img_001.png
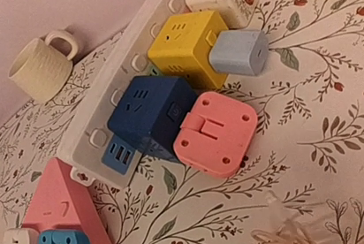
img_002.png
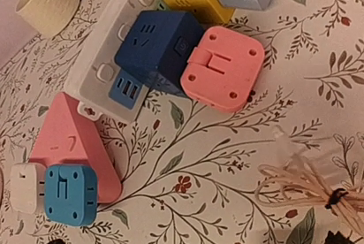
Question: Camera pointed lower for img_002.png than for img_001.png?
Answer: Yes

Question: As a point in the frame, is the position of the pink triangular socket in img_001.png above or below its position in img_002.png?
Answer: Below

